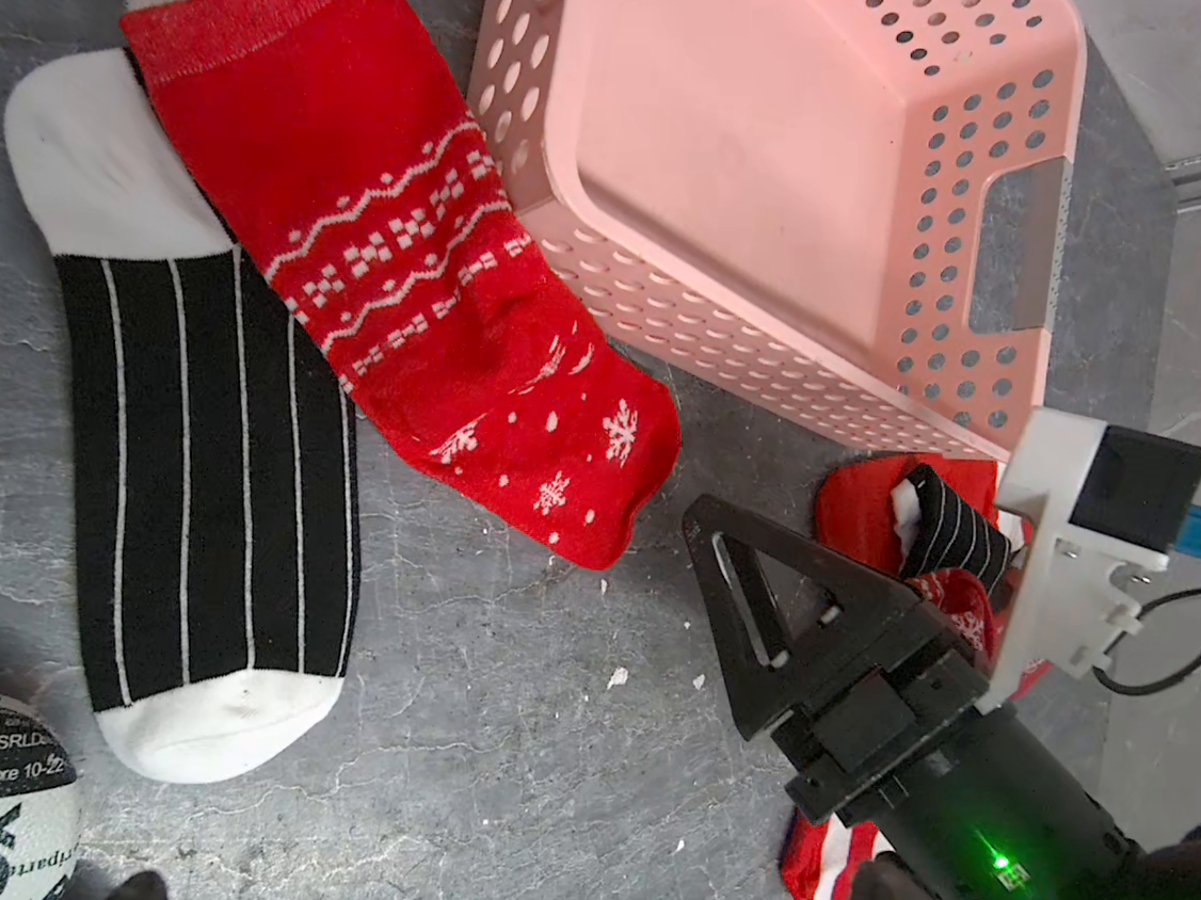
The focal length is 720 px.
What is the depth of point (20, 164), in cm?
17.8
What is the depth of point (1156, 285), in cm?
67.0
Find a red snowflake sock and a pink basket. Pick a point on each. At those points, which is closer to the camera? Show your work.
Red snowflake sock: pixel (324, 132), depth ≈ 20.3 cm
Pink basket: pixel (765, 83), depth ≈ 33.5 cm
Comparison: 20.3 < 33.5
Closer to the camera: red snowflake sock
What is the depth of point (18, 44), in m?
0.183
